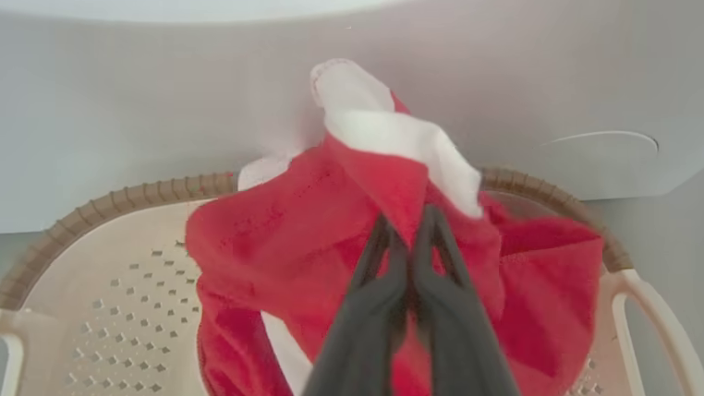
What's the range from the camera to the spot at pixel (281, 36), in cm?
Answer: 16.9 cm
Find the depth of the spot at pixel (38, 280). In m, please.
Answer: 0.246 m
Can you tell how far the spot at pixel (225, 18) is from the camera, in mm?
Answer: 165 mm
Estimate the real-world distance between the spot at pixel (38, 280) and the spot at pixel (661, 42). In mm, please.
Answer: 313 mm
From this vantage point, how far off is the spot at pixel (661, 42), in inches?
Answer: 6.7 in
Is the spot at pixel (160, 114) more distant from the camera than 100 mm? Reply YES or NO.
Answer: YES
